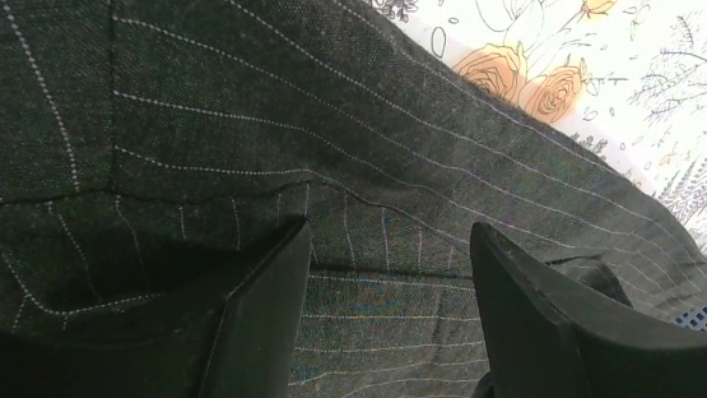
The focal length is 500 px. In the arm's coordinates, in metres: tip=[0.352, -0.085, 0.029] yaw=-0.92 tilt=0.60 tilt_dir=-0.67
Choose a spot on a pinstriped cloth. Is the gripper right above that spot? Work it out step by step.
Pinstriped cloth: pixel (200, 93)
Where the gripper would land: (381, 225)
Offset right in the picture ≈ -0.039 m
Offset up in the picture ≈ 0.062 m
Picture right, in the arm's axes = (cos(yaw), sin(yaw)) = (cos(-0.92), sin(-0.92)) = (0.606, -0.796)
Picture up, in the arm's axes = (-sin(yaw), cos(yaw)) = (0.796, 0.606)
Move = offset right · picture right + offset up · picture up = -0.039 · (0.606, -0.796) + 0.062 · (0.796, 0.606) = (0.026, 0.069) m
Target = tip + move = (0.352, -0.085) + (0.026, 0.069) = (0.378, -0.016) m
Distance to move = √(0.026² + 0.069²) = 0.074 m
Lined up (within 0.02 m)? 0.074 ≥ 0.02, so no
